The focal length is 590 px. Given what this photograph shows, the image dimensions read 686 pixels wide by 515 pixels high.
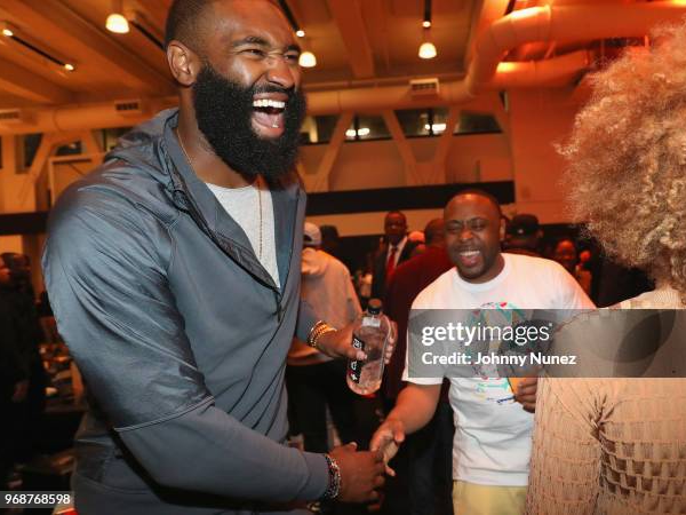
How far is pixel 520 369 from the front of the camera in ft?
5.22

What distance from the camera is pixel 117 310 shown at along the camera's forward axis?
1235mm

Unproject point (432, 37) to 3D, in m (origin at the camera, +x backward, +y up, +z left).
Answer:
(-12.16, 4.57, -1.86)

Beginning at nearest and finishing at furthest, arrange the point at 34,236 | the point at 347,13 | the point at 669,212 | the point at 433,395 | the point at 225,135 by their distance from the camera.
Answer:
1. the point at 669,212
2. the point at 225,135
3. the point at 433,395
4. the point at 347,13
5. the point at 34,236

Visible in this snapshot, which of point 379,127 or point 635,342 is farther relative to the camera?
point 379,127

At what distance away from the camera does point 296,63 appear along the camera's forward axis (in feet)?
5.64

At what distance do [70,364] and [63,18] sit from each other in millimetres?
6023

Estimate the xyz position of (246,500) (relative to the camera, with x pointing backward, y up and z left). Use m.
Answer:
(-1.56, -0.65, 0.26)

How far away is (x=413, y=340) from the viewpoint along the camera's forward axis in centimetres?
180

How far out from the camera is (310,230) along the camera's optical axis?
4716 mm

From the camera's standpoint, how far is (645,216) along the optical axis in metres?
1.24

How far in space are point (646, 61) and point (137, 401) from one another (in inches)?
53.8

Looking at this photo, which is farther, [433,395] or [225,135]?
[433,395]

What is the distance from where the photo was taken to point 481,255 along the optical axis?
8.03 ft

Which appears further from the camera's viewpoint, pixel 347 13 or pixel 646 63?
pixel 347 13

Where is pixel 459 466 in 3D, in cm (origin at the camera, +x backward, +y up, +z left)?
(-233, -83, -46)

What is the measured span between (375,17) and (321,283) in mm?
7600

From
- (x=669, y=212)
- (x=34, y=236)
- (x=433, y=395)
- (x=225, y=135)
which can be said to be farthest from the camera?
(x=34, y=236)

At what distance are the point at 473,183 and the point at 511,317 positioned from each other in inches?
465

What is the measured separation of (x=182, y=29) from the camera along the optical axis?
1627 mm

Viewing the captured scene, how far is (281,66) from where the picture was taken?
1.62 meters

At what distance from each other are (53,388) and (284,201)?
5828 millimetres

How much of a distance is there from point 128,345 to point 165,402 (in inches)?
5.6
